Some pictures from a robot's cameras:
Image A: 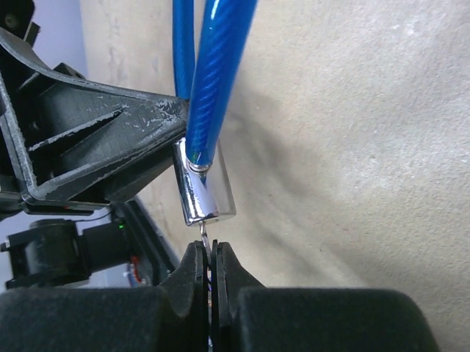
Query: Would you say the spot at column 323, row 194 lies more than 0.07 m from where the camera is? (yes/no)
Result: yes
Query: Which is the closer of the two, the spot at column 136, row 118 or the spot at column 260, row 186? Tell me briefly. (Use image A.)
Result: The spot at column 136, row 118, I think.
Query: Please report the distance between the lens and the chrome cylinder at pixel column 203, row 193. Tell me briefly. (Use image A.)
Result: 0.141 m from the camera.
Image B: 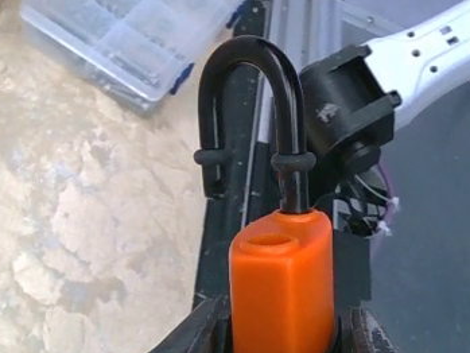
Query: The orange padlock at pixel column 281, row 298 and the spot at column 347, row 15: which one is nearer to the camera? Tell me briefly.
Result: Should be the orange padlock at pixel column 281, row 298.
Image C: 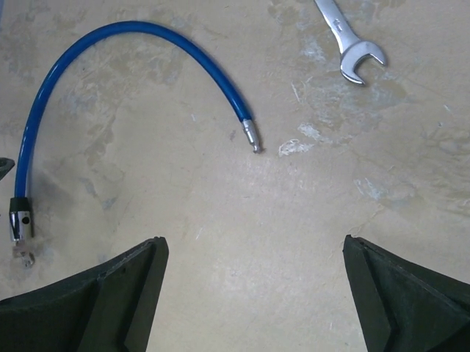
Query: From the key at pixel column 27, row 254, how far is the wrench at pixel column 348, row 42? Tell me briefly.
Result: About 0.504 m.
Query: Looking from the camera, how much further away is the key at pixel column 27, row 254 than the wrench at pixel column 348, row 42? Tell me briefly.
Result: It's 0.217 m deeper.
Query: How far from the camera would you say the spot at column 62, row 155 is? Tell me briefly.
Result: It's 0.451 m away.
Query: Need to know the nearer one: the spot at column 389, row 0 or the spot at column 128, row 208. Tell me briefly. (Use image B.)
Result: That's the spot at column 128, row 208.
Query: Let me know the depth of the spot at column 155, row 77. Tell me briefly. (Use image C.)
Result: 0.373 m from the camera.
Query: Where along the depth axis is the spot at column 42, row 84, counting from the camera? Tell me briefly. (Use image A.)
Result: Looks like 0.159 m.
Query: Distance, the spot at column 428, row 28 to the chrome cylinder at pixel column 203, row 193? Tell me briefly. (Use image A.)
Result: 0.097 m
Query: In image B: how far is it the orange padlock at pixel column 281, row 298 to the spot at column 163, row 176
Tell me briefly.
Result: ~0.421 m
